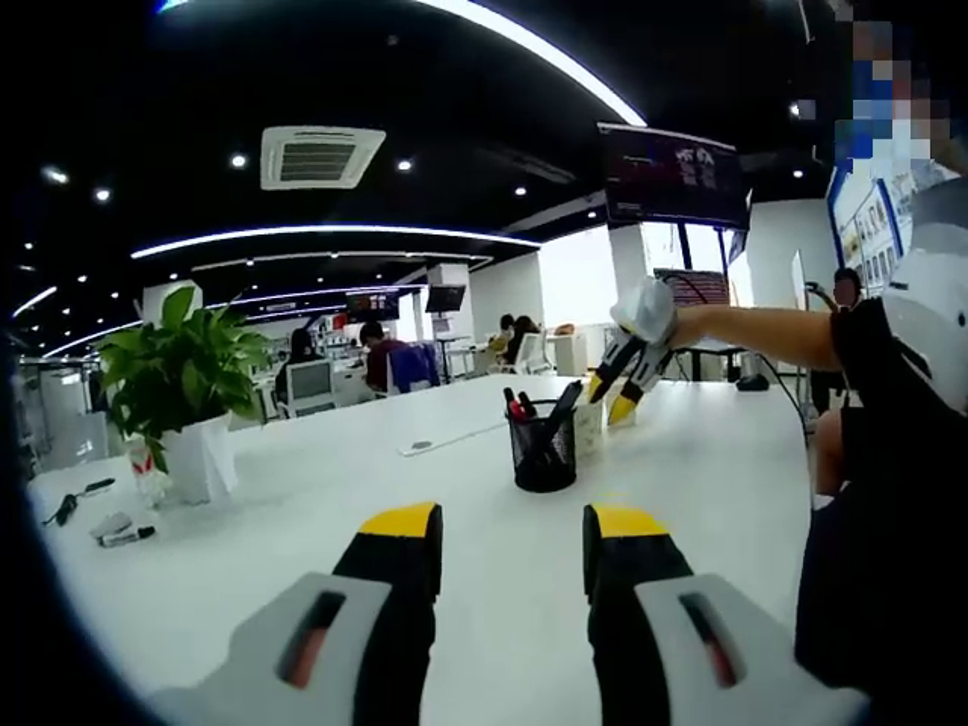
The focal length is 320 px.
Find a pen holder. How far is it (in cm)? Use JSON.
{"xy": [542, 462], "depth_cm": 36.3}
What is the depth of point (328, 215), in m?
3.377
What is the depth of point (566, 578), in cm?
21.6
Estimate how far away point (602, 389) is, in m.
0.459
